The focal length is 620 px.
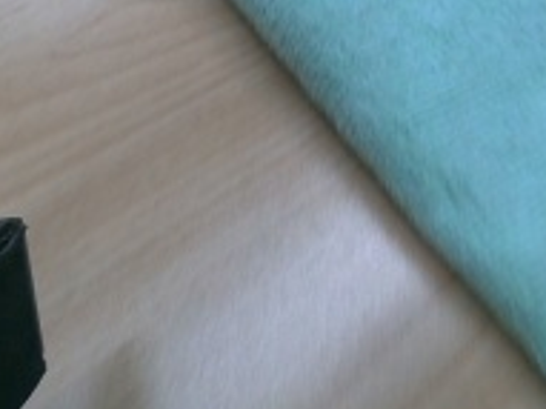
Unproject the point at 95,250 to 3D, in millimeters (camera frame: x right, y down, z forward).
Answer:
(-36, 10, 129)

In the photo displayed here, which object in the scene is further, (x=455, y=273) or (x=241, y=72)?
(x=241, y=72)

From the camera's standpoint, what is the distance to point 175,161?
138mm

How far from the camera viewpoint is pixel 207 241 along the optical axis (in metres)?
0.13

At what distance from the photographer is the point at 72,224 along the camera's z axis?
13.2cm

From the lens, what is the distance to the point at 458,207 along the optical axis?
0.12 meters

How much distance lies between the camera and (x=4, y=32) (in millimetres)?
158

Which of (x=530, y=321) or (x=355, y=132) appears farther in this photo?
(x=355, y=132)

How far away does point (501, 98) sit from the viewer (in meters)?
0.13

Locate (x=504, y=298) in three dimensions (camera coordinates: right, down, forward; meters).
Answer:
(0.044, 0.018, 0.115)

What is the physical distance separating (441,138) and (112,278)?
73 mm

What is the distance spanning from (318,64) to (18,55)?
0.07 metres

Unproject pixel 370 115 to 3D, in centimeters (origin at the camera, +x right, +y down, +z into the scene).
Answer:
(2.1, -1.9, 13.3)

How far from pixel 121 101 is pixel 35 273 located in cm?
4.4

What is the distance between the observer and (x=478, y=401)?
0.363ft

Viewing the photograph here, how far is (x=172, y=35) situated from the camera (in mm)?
156

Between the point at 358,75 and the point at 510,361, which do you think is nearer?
the point at 510,361

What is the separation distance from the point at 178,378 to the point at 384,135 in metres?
0.06

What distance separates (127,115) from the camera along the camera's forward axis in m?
0.14

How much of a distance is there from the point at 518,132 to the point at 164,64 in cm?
8.2

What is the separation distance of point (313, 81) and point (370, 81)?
0.043 ft
